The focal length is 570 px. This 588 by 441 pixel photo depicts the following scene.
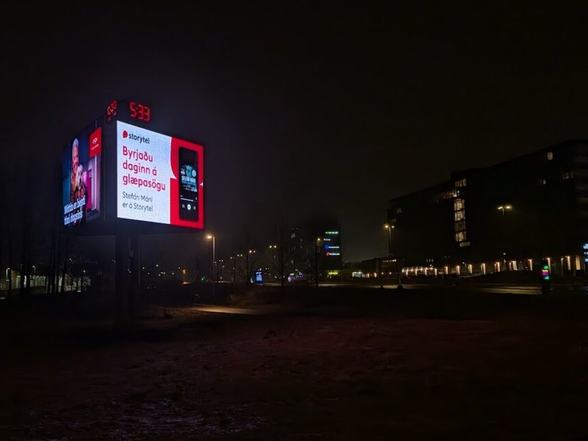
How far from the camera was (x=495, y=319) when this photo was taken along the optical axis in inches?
796

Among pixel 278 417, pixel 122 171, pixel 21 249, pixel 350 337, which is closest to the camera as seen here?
pixel 278 417

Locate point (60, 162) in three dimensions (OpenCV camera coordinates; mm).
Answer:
(-21003, -5233, 50750)

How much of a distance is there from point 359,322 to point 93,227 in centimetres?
1182

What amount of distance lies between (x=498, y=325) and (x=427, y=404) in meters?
9.88

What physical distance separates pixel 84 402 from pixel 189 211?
629 inches

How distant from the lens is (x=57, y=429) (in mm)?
7328

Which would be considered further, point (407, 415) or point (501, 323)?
point (501, 323)

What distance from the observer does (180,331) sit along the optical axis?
21.1 meters

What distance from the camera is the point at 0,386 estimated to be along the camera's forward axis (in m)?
10.6

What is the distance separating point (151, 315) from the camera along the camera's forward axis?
29.8 meters

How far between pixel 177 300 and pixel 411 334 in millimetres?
33555

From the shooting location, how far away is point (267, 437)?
6.78 m

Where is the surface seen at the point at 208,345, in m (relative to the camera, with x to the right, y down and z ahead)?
(-2.50, 3.66, 16.61)

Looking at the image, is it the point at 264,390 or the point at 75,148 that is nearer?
the point at 264,390

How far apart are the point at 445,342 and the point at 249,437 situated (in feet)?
28.8

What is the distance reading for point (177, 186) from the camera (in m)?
24.2

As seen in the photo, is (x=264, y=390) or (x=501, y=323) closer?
(x=264, y=390)

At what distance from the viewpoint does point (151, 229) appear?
24.7 m

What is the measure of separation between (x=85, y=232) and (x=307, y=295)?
20680 millimetres

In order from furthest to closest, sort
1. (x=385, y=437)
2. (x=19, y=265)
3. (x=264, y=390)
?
(x=19, y=265)
(x=264, y=390)
(x=385, y=437)

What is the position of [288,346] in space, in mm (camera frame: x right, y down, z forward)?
(-151, 3402, 15345)

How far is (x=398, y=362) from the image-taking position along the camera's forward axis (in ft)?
39.5
